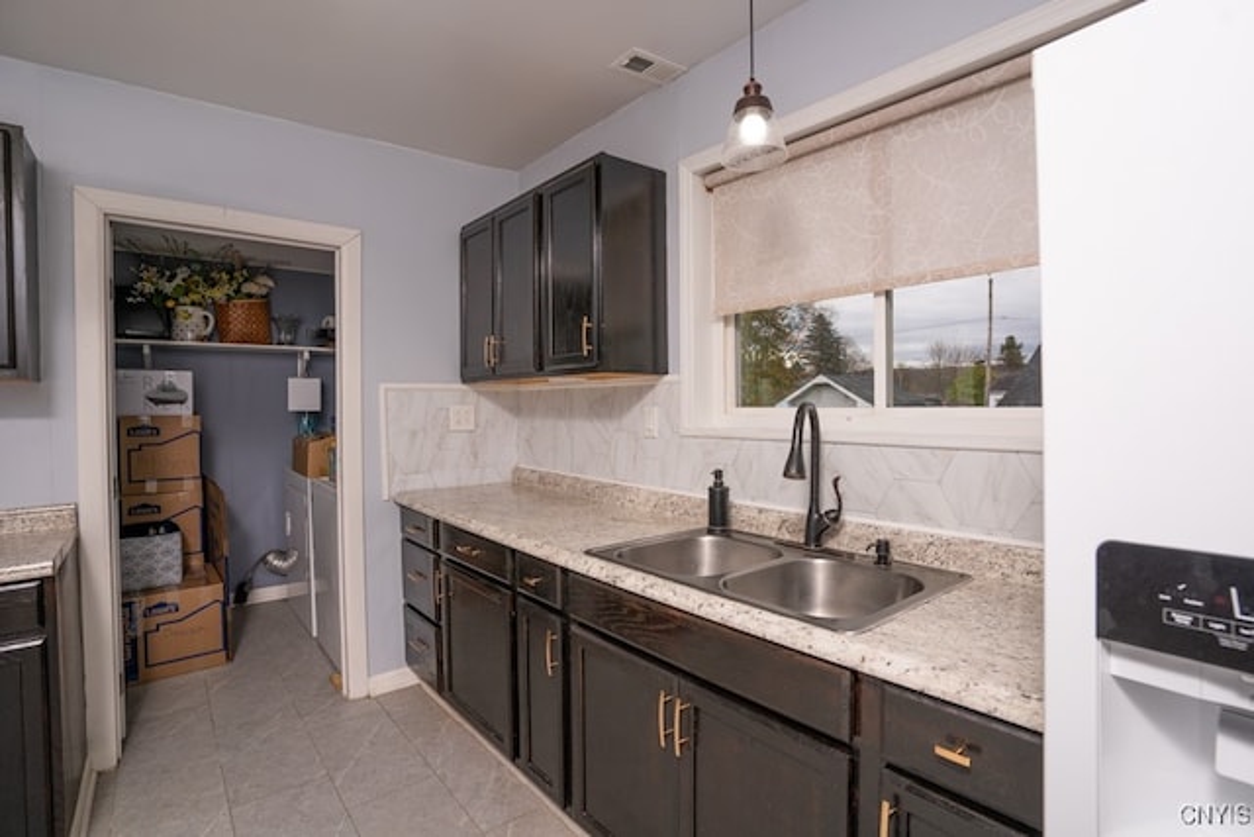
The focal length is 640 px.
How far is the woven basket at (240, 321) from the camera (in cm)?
367.8
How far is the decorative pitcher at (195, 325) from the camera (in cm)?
352.9
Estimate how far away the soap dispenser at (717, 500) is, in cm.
202.3
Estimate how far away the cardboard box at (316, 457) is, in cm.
336.9
